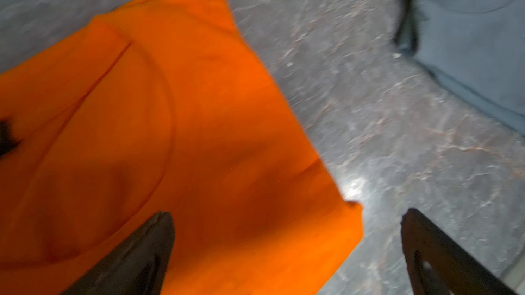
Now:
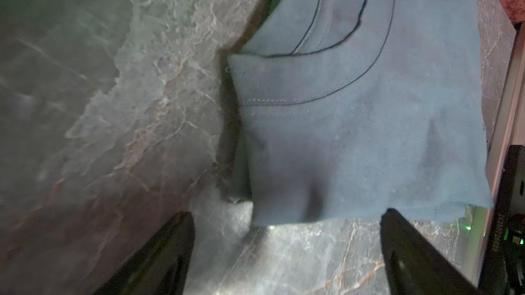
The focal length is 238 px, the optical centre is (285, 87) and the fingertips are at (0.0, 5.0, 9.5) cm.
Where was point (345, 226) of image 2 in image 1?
[461, 108]
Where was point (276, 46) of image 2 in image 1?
out of view
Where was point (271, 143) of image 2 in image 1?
[432, 19]
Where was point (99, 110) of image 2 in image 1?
out of view
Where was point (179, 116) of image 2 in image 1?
[375, 2]
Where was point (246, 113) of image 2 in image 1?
[417, 2]
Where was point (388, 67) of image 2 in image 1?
[515, 14]
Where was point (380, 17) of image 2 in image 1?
out of view
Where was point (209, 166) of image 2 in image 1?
[386, 32]
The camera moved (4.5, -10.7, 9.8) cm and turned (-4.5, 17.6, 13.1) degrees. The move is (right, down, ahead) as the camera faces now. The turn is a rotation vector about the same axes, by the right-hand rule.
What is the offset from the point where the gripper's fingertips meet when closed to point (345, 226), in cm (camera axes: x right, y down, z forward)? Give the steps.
In image 1: (461, 108)
Lens distortion: small
Without the rotation = (461, 108) rotated by (4.5, -17.6, -13.1) degrees = (365, 61)
Disparity in y = 61 - 226 = -165 px
Pixels from centre = 61 - 87 = -26 px
Depth = (focal length * move down - pixels from centre * move ahead) / disparity = (238 * (-10.7) - (-26) * 9.8) / (-165) = (-2546.6 - (-254.8)) / (-165) = -2291.8 / (-165) = 13.9 cm
Right of the camera ≈ 3.5 cm
Down from the camera ≈ 7.7 cm
Offset = (right, down, depth) - fingertips = (3.5, 7.7, 13.9) - (0.0, 5.0, 9.5) = (3.5, 2.7, 4.4) cm
Is that point where the fingertips would close? no
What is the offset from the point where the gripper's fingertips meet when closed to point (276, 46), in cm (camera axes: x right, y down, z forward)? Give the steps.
In image 1: out of view, so can't triangulate
Estimated depth ≈ 12.3 cm
Right of the camera = (x - centre x) * depth / focal length = (276 - 285) * 12.3 / 238 = -0.5 cm
Down from the camera = (y - centre y) * depth / focal length = (46 - 87) * 12.3 / 238 = -2.1 cm
Offset = (right, down, depth) - fingertips = (-0.5, -2.1, 12.3) - (0.0, 5.0, 9.5) = (-0.5, -7.1, 2.8) cm
Is that point where the fingertips would close? no
